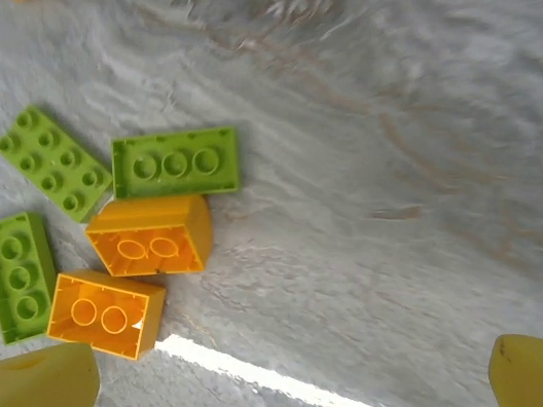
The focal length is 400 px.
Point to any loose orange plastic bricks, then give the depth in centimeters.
(149,237), 18.8 cm
